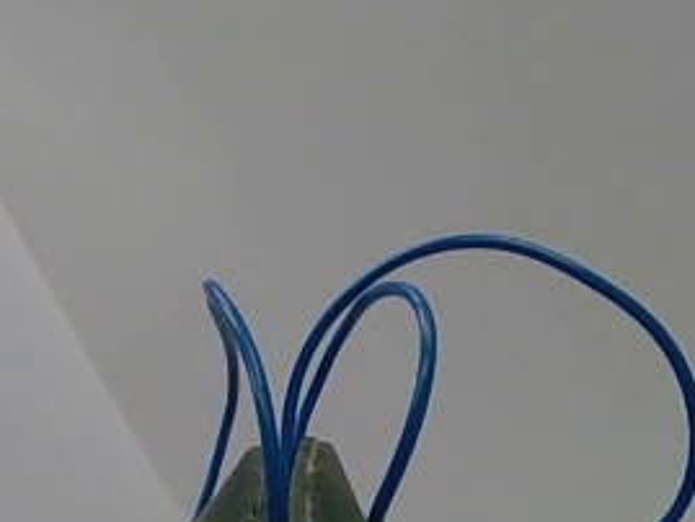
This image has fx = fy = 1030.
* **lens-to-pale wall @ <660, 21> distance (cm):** 53.0
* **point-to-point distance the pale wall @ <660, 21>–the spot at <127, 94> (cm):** 36.8
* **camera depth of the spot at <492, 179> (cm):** 61.6
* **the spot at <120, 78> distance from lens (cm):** 72.2
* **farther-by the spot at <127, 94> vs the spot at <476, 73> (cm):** 13.4
